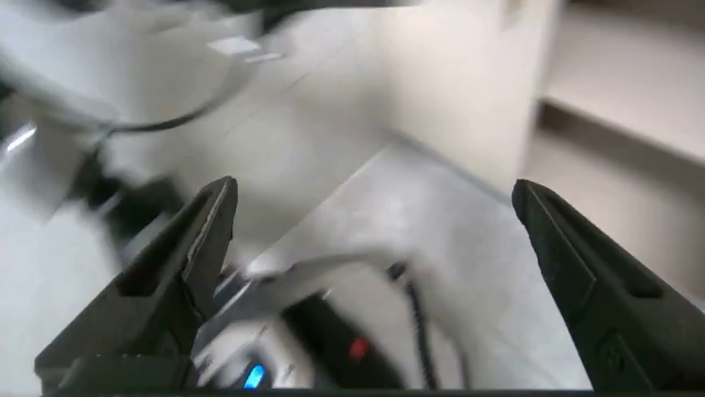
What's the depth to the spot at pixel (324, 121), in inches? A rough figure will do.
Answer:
36 inches
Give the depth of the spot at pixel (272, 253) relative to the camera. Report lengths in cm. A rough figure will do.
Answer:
104 centimeters
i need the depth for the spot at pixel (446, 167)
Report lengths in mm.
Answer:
1036 millimeters
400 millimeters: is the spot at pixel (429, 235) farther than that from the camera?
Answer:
yes
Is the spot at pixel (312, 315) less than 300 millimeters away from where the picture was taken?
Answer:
no
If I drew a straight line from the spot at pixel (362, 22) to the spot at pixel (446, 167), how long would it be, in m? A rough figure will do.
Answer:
0.46 meters
